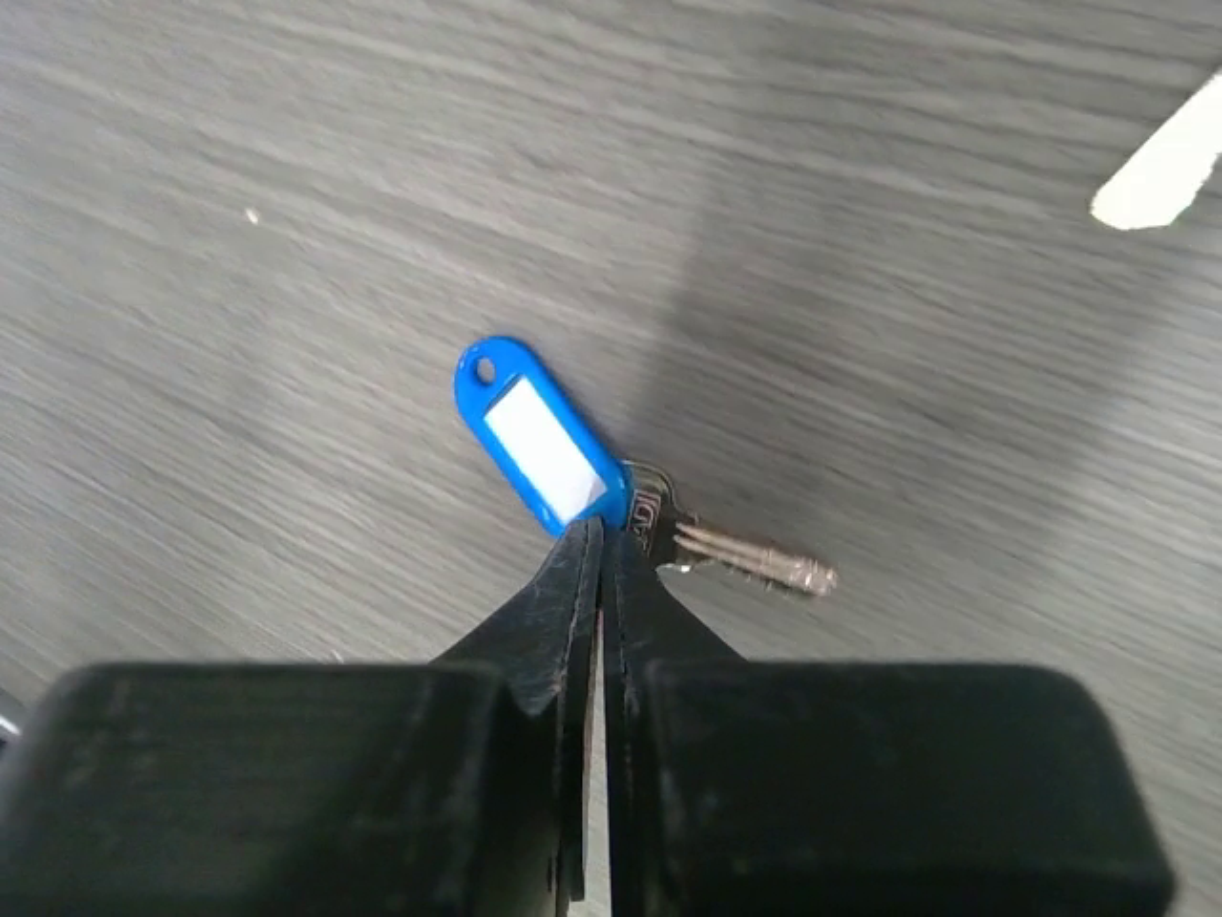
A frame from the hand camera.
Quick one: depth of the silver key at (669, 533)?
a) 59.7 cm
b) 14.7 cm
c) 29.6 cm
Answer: b)
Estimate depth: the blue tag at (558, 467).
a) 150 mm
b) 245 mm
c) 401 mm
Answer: a)
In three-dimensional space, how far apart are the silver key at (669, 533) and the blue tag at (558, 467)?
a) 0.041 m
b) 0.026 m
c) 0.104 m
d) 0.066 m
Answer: b)
